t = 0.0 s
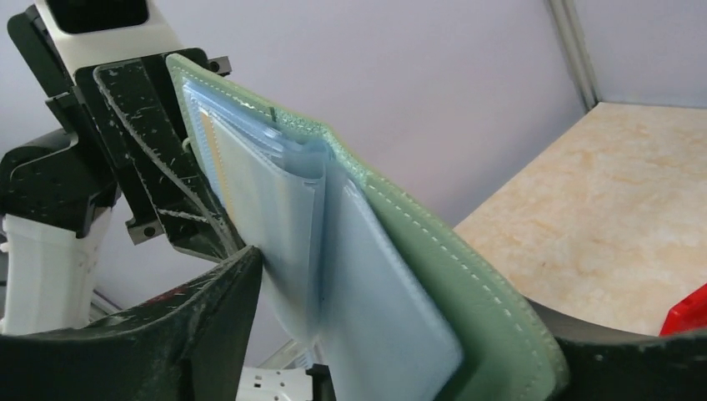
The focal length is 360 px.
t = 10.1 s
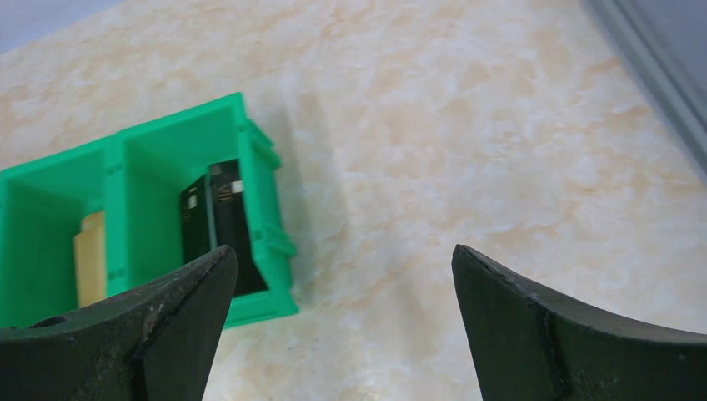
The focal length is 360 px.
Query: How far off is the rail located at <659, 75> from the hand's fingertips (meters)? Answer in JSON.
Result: {"value_m": 0.339}
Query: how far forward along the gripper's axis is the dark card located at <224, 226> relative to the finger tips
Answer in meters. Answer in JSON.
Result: {"value_m": 0.111}
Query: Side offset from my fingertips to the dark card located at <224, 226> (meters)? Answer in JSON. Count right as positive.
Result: {"right_m": -0.111}
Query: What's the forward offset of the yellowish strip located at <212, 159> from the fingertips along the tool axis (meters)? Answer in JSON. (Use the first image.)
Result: {"value_m": 0.024}
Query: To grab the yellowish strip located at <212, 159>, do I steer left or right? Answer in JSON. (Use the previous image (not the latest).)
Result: {"value": "left"}
